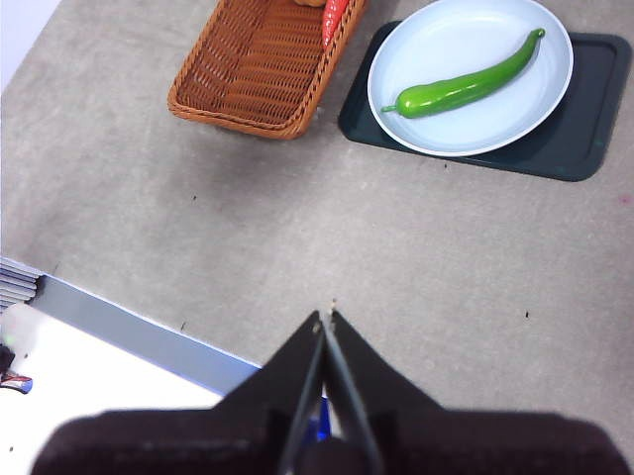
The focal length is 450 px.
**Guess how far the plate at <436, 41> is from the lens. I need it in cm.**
50.4

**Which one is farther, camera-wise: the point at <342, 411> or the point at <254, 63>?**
point at <254, 63>

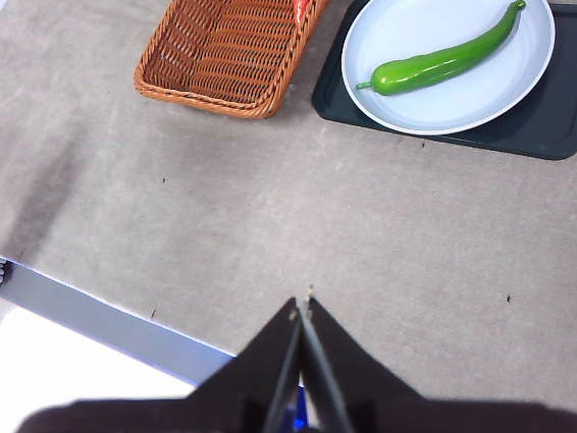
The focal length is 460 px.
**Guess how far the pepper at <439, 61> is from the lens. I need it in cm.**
43.6

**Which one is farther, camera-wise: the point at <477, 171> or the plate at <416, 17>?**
plate at <416, 17>

